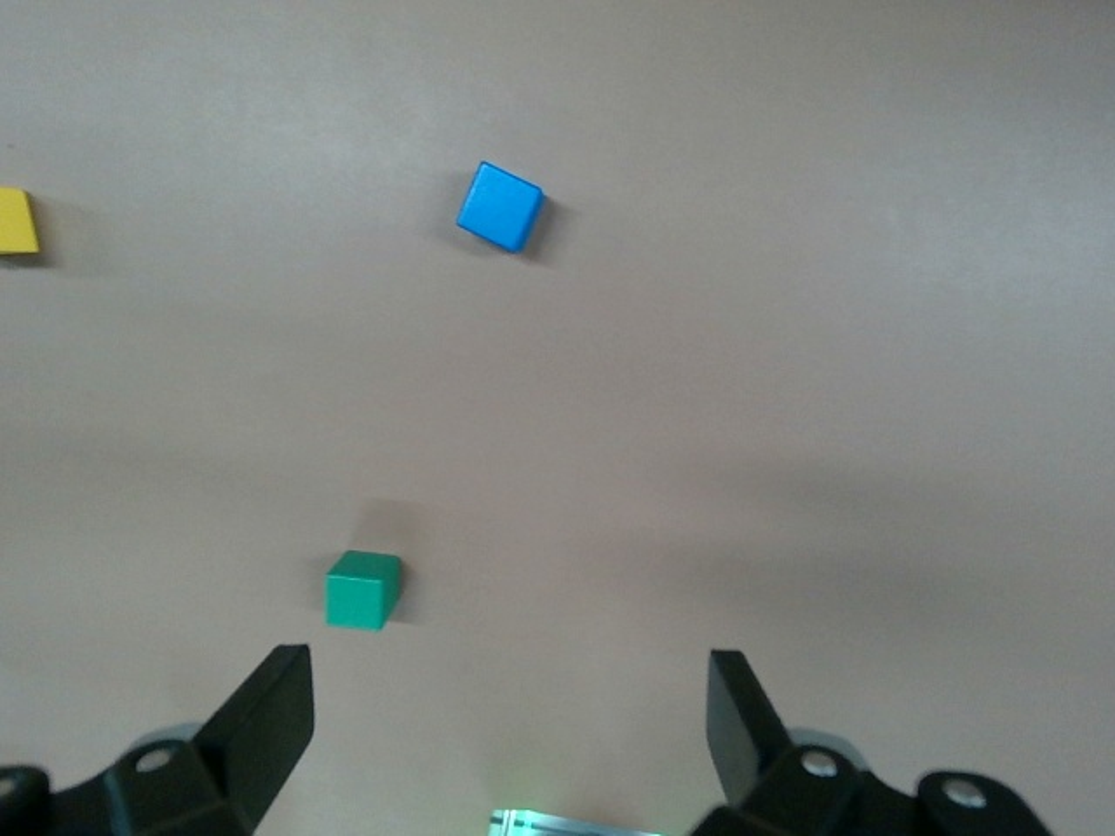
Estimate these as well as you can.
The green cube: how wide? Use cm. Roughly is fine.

Around 6 cm, I'd say.

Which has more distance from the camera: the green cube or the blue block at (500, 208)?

The more distant is the green cube.

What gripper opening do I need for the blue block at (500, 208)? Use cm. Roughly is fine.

About 5 cm across.

